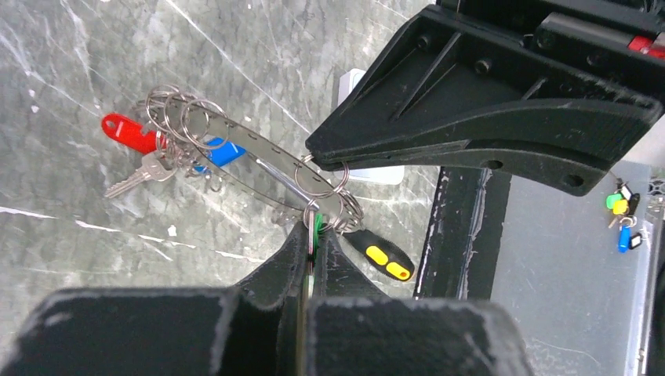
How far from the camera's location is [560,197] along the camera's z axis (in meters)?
0.495

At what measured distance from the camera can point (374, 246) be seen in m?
0.323

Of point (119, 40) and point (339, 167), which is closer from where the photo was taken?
point (339, 167)

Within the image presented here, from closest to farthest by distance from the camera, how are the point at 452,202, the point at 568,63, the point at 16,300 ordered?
the point at 568,63, the point at 16,300, the point at 452,202

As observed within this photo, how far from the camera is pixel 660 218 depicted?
648 mm

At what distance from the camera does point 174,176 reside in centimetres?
26.6

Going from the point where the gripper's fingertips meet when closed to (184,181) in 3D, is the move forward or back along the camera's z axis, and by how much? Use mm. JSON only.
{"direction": "forward", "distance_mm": 120}

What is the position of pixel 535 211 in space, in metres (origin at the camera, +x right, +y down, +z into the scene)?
(0.285, 0.029, 0.469)

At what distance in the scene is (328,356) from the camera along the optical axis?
30mm

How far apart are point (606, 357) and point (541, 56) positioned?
2.156 feet

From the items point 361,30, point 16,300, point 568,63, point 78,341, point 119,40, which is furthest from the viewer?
point 361,30

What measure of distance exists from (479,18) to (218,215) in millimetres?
229

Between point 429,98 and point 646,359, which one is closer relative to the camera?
point 429,98

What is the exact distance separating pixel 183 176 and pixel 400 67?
0.193 meters

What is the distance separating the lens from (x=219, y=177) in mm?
281

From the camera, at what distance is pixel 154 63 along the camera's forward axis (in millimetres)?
261

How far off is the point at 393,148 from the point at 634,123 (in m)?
0.080

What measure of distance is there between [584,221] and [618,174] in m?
0.134

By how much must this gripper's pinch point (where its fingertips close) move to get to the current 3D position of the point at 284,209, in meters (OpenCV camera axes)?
(-0.037, 0.000, 0.158)

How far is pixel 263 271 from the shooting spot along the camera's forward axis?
0.091 m

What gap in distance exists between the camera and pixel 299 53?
31.5cm

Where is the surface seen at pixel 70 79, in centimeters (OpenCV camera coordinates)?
(-18.5, -7.8, 23.7)

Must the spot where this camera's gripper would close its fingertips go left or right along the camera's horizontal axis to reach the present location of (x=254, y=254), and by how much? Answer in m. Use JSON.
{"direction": "left", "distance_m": 0.061}

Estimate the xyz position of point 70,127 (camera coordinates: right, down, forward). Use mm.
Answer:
(-184, -44, 237)

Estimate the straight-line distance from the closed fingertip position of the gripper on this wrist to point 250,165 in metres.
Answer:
0.162

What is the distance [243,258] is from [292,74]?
0.565 feet

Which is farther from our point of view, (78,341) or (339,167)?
(339,167)
